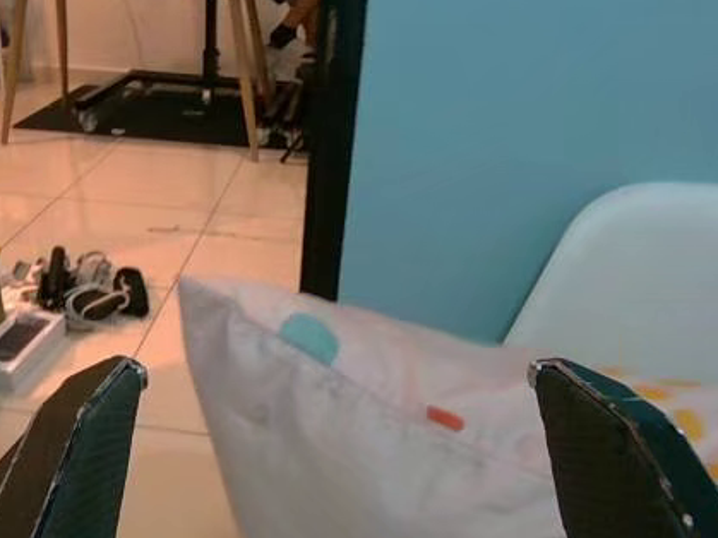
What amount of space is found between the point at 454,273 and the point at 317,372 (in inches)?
9.70

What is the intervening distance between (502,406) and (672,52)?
279 mm

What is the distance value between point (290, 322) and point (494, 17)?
0.26 meters

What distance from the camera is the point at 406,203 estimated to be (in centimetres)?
53.3

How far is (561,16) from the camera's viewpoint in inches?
18.37

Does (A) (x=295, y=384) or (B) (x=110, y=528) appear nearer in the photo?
(B) (x=110, y=528)

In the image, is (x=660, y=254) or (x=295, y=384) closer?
(x=295, y=384)

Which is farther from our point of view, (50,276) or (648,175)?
(50,276)

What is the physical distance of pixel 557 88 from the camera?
1.601ft

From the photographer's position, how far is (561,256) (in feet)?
1.69

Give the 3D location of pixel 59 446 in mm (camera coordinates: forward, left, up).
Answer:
(78, 35, -21)

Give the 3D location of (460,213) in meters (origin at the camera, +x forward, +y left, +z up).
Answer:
(0.533, -0.074, 0.041)

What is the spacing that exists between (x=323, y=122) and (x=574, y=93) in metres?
0.17

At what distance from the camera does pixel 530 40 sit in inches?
18.70

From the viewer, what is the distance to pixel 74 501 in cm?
7.7

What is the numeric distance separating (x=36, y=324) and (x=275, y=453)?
1.30 metres

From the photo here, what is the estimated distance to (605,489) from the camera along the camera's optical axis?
0.300 feet

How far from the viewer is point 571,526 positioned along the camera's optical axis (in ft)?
0.33

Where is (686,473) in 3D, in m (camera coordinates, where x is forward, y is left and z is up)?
(0.080, -0.036, -0.023)

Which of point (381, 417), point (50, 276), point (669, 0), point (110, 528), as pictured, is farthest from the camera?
point (50, 276)

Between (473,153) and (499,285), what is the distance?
0.360 feet

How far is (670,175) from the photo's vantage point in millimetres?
511

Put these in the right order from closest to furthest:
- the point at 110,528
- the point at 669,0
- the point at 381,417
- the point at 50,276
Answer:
the point at 110,528 → the point at 381,417 → the point at 669,0 → the point at 50,276
